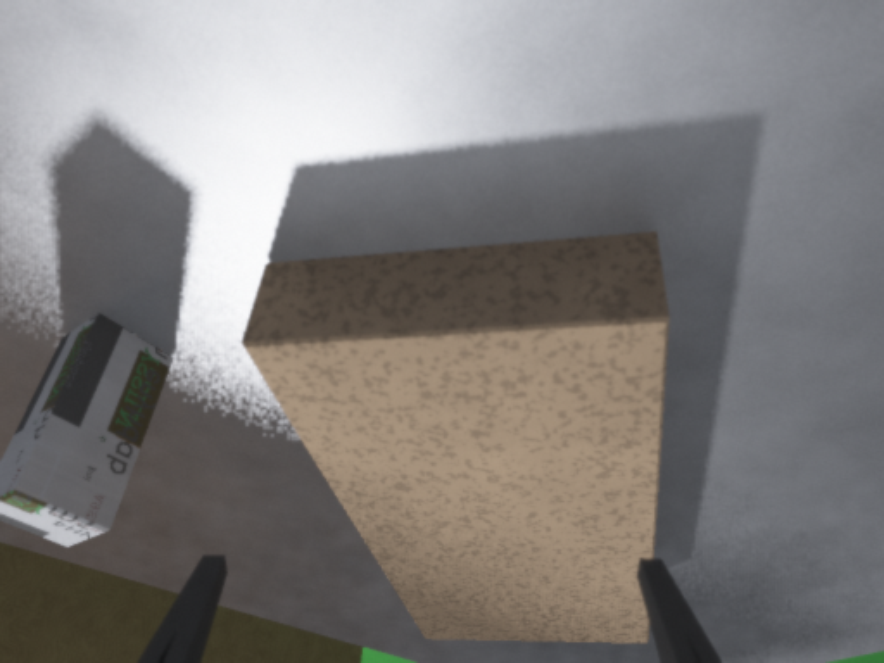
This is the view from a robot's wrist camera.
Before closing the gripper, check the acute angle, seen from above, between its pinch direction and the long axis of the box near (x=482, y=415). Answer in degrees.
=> 79
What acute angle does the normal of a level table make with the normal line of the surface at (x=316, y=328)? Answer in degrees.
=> 89
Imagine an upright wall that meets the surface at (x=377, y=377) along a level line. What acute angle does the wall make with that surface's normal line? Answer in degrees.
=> 0
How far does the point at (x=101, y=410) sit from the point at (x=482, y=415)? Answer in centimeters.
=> 9.8
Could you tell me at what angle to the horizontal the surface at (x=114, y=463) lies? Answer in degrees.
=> 90
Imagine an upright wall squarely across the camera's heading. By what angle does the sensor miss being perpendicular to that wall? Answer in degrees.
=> 51
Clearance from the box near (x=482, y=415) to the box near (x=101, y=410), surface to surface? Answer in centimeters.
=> 4.1
